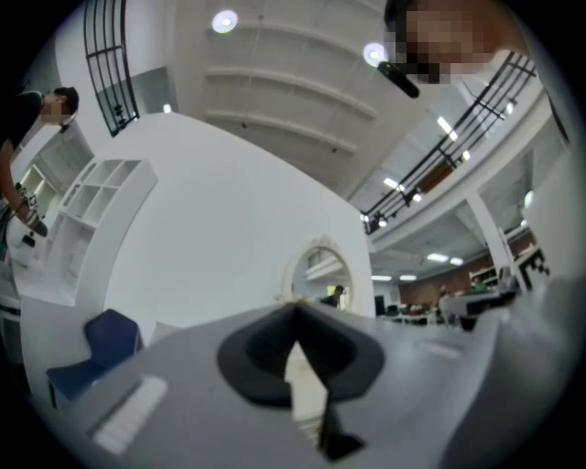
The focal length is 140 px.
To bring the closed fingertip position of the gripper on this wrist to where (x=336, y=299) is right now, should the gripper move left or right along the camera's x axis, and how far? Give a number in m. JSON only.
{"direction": "right", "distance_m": 0.290}

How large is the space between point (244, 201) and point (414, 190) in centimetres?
364.0

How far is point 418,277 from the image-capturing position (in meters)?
5.186

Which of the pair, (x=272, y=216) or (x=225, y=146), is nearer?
(x=272, y=216)

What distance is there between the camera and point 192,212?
87.3 centimetres

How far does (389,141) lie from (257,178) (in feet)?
14.341

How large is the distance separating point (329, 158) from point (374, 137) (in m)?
1.755

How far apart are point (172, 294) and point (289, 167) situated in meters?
1.474

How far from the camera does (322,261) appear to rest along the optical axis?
99.2 centimetres

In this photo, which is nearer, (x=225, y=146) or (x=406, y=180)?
(x=225, y=146)

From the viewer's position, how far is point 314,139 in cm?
425.1

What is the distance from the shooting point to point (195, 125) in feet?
4.474

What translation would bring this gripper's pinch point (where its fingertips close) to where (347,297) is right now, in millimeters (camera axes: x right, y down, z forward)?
(379, 401, 805)

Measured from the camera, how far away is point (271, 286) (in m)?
0.811

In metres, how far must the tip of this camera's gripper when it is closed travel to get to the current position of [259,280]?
0.764

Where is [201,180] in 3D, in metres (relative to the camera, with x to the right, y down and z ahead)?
(-0.784, -0.458, 1.006)

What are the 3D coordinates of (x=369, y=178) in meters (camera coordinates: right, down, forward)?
(2.630, -1.974, 4.278)

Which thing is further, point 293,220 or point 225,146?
point 225,146

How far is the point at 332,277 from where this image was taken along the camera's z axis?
0.962m

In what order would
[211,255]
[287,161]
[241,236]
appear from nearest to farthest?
[211,255] → [241,236] → [287,161]

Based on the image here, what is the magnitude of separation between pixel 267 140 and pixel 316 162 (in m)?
1.978

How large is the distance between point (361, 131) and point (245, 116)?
3921 millimetres

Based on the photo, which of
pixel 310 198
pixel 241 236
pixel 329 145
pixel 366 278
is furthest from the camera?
pixel 329 145

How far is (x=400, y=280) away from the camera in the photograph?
576.5 centimetres

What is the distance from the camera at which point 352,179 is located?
476.3 centimetres

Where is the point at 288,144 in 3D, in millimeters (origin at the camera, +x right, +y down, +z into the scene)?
(-184, -3220, 4401)

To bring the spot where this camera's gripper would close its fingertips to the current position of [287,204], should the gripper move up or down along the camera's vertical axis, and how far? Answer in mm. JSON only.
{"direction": "up", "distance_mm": 301}
